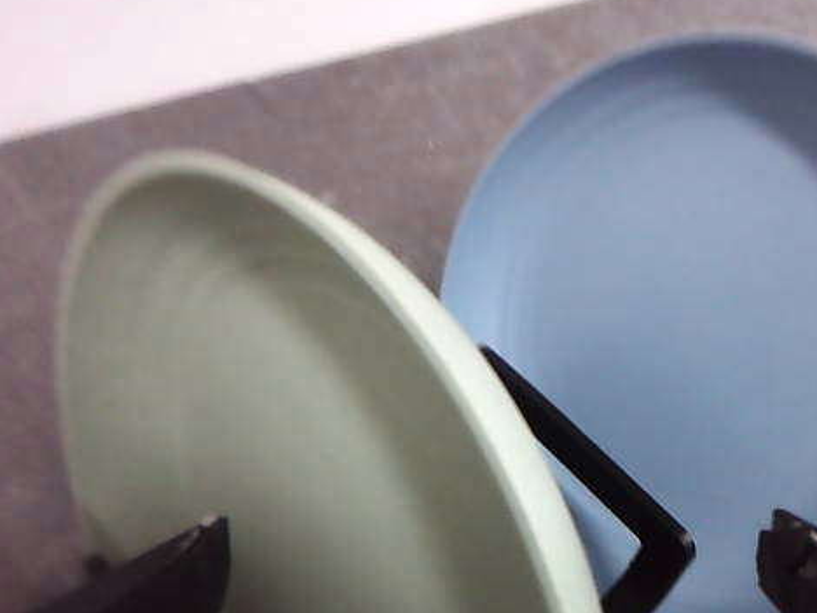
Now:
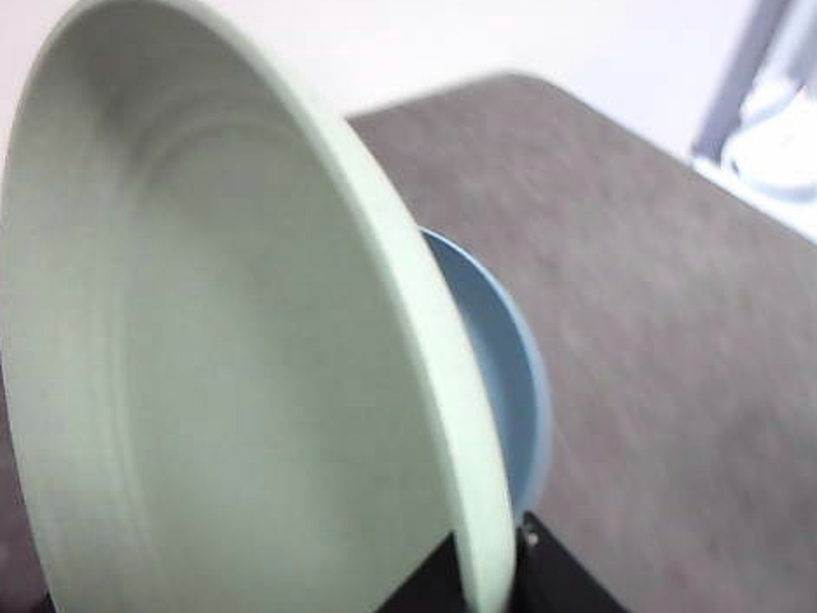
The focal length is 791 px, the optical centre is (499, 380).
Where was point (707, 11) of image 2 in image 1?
out of view
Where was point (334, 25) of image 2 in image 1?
out of view
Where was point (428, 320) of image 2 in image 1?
moved
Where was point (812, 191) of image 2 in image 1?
out of view
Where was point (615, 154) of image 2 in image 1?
out of view
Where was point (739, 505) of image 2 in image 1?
out of view
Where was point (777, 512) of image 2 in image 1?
out of view
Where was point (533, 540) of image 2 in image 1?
on the gripper
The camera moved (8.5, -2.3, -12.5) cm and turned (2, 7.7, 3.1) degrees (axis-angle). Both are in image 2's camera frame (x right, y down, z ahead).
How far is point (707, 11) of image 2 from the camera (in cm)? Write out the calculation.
In image 1: out of view, so can't triangulate
Depth by eye ≈ 126.5 cm
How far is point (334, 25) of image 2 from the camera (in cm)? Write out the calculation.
In image 1: out of view, so can't triangulate
Depth by eye ≈ 71.5 cm
